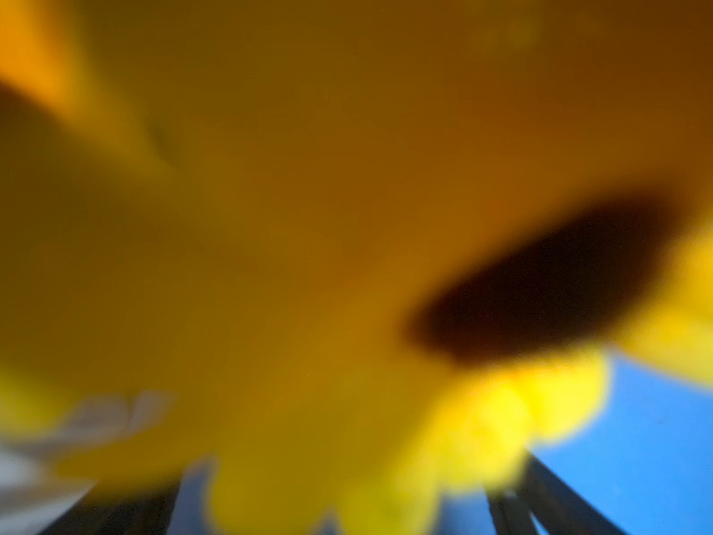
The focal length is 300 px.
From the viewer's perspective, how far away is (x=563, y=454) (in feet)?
0.383

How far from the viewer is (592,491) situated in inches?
4.43

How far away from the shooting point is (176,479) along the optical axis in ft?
0.283

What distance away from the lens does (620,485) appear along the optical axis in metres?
0.114

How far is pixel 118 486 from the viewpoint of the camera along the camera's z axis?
0.228 feet

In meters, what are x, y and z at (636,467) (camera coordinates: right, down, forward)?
(0.099, 0.067, 0.117)

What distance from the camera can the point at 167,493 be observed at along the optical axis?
0.261ft

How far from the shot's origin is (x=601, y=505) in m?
0.111

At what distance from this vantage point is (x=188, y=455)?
9.4cm

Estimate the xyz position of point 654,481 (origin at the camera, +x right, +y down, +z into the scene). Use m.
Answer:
(0.104, 0.071, 0.116)

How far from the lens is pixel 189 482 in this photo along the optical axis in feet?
0.308
